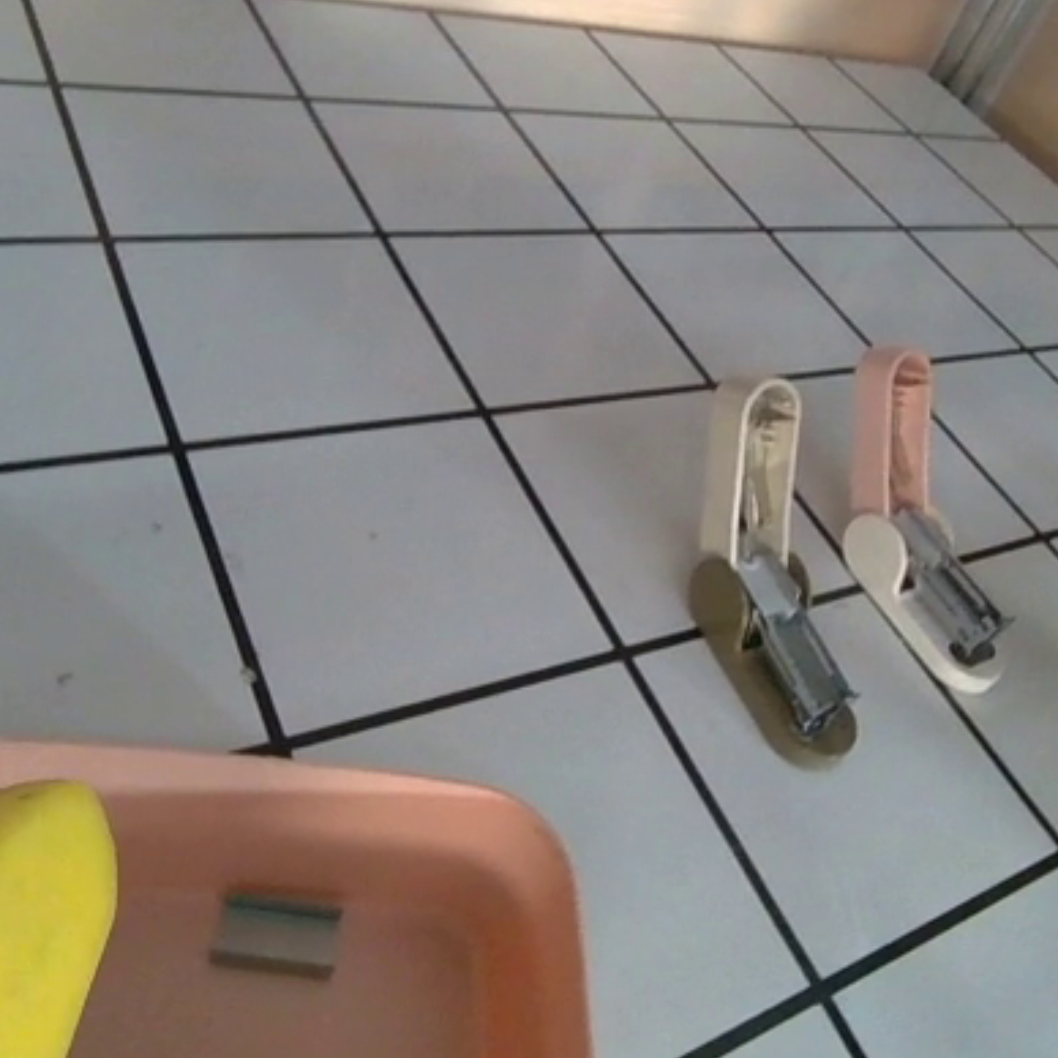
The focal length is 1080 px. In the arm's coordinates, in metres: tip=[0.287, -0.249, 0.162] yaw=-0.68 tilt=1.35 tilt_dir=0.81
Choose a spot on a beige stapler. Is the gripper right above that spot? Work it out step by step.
Beige stapler: pixel (770, 579)
Going straight down, the gripper lands: below the picture
Gap right in the picture: about 0.092 m
Gap up in the picture: about 0.167 m
Picture right, in the arm's axes = (cos(yaw), sin(yaw)) = (cos(-0.68), sin(-0.68)) = (0.778, -0.629)
Picture up, in the arm's axes = (-sin(yaw), cos(yaw)) = (0.629, 0.778)
Move = gap right * picture right + gap up * picture up = 0.092 * (0.778, -0.629) + 0.167 * (0.629, 0.778) = (0.177, 0.072) m
Target = tip + move = (0.287, -0.249) + (0.177, 0.072) = (0.464, -0.177) m
Length of the move = sqrt(0.177^2 + 0.072^2) = 0.191 m
Lined up (within 0.02 m)? 0.191 >= 0.02, so no
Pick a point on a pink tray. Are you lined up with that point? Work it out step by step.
Pink tray: pixel (418, 811)
Going straight down, the gripper lands: below the picture
Gap right in the picture: about -0.001 m
Gap up in the picture: about 0.068 m
Picture right, in the arm's axes = (cos(yaw), sin(yaw)) = (cos(-0.68), sin(-0.68)) = (0.778, -0.629)
Picture up, in the arm's axes = (-sin(yaw), cos(yaw)) = (0.629, 0.778)
Move = gap right * picture right + gap up * picture up = -0.001 * (0.778, -0.629) + 0.068 * (0.629, 0.778) = (0.042, 0.054) m
Target = tip + move = (0.287, -0.249) + (0.042, 0.054) = (0.329, -0.195) m
Length of the move = sqrt(0.042^2 + 0.054^2) = 0.068 m
Lined up (within 0.02 m)? 0.068 >= 0.02, so no
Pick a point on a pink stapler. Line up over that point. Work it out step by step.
Pink stapler: pixel (914, 530)
Going straight down, the gripper lands: below the picture
Gap right in the picture: about 0.148 m
Gap up in the picture: about 0.205 m
Picture right, in the arm's axes = (cos(yaw), sin(yaw)) = (cos(-0.68), sin(-0.68)) = (0.778, -0.629)
Picture up, in the arm's axes = (-sin(yaw), cos(yaw)) = (0.629, 0.778)
Move = gap right * picture right + gap up * picture up = 0.148 * (0.778, -0.629) + 0.205 * (0.629, 0.778) = (0.244, 0.066) m
Target = tip + move = (0.287, -0.249) + (0.244, 0.066) = (0.531, -0.183) m
Length of the move = sqrt(0.244^2 + 0.066^2) = 0.253 m
Lined up to begin with (within 0.02 m)? 0.253 >= 0.02, so no
